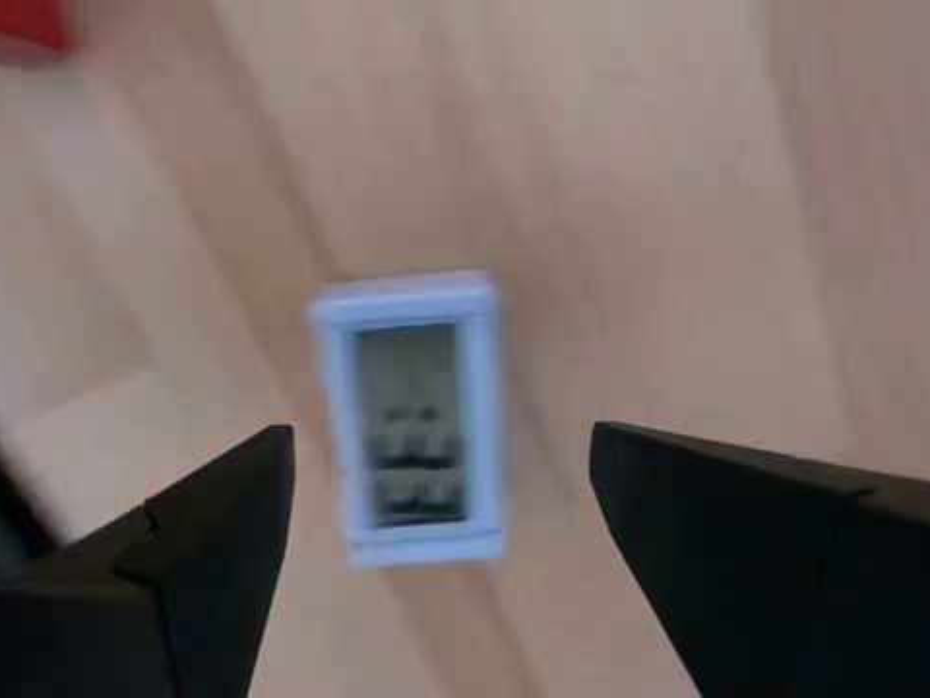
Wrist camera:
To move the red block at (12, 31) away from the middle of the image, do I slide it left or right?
left
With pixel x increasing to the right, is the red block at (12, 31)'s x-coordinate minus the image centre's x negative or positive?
negative
